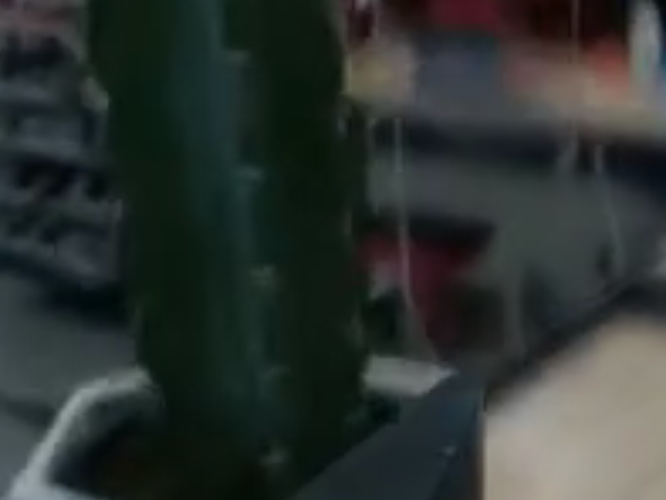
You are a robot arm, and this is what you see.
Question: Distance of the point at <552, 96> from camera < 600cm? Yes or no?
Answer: Yes.

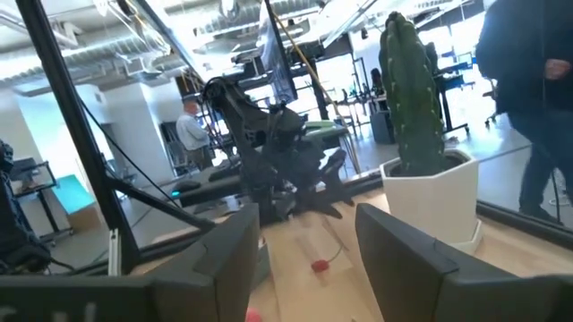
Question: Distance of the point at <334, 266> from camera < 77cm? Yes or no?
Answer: Yes.

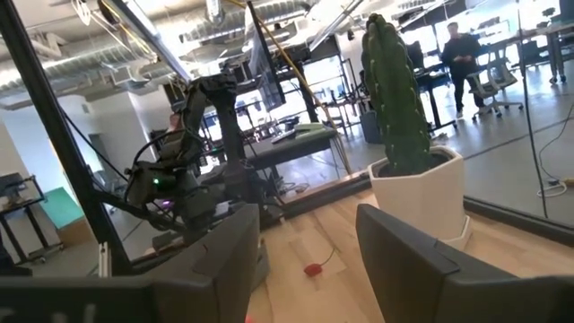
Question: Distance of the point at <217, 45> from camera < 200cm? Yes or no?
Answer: No.

